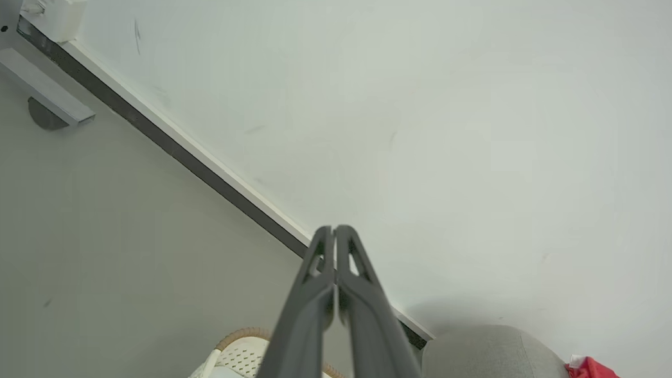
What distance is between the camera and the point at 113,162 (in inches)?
22.95

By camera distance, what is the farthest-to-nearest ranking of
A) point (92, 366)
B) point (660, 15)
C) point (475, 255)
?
point (475, 255) > point (660, 15) > point (92, 366)

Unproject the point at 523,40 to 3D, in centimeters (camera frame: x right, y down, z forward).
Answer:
(29.0, -22.8, 49.5)

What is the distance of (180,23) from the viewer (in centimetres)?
55.6

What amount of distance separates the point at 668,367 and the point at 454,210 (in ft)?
2.653

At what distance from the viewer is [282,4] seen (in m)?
0.519

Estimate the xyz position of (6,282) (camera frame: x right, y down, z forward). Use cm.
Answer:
(-42.7, 12.0, 36.6)

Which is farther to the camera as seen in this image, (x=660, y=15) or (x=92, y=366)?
(x=660, y=15)

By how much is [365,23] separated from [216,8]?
0.254 metres

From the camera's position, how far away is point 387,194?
666 millimetres

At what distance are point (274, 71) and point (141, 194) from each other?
1.124 ft

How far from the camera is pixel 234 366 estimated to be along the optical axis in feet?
1.493

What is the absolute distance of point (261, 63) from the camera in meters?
0.572

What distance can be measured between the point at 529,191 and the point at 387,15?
1.376 ft

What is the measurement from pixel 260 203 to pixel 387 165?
30.0 cm

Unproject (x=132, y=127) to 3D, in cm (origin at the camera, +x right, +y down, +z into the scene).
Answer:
(-43.8, -13.2, 66.1)

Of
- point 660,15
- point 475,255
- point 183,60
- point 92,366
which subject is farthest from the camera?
point 475,255

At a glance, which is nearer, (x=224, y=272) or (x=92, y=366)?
(x=92, y=366)

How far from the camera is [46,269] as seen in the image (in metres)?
0.407

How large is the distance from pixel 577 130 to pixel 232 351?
66.8 centimetres

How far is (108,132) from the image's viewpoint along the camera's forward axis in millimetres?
615

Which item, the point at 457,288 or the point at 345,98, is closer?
the point at 345,98

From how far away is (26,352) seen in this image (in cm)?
33.9
